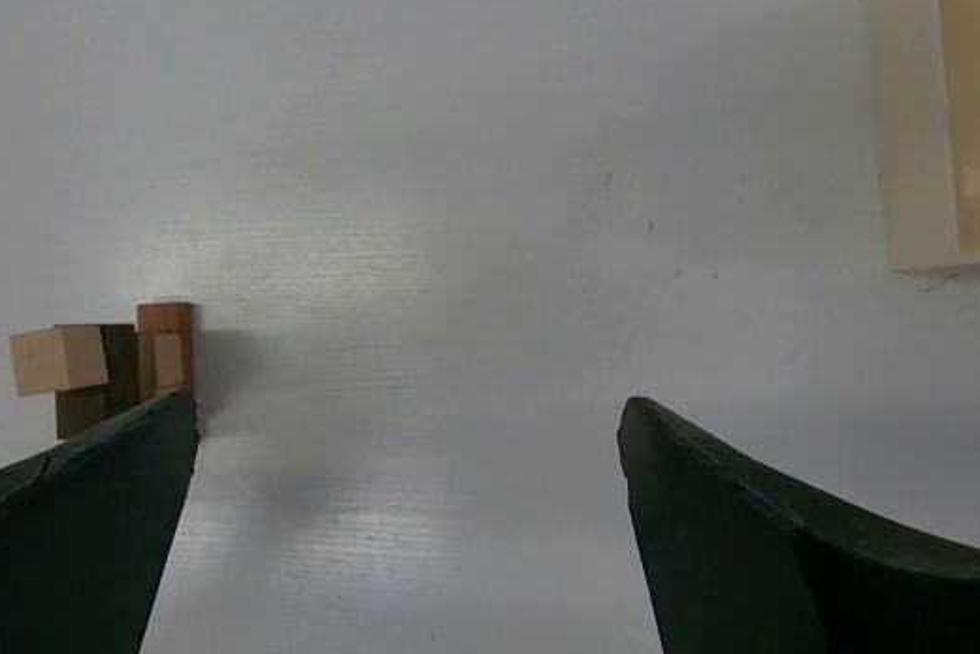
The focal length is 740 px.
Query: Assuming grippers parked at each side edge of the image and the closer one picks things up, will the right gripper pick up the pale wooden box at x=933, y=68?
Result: yes
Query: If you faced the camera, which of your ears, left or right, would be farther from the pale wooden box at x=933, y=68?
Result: right
